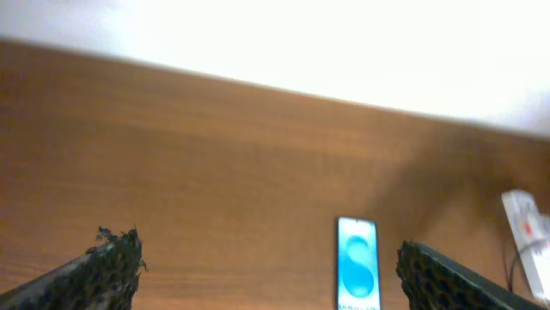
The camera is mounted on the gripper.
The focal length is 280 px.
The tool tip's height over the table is 37.3 cm.
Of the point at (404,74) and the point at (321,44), the point at (321,44) is higher.
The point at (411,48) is 15.7 cm above the table.
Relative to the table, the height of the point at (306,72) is 4.1 cm.
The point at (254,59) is 4.9 cm above the table.
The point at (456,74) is 12.3 cm above the table.
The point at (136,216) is 0.0 cm above the table.
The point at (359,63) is 9.5 cm above the table.
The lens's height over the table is 47.1 cm.
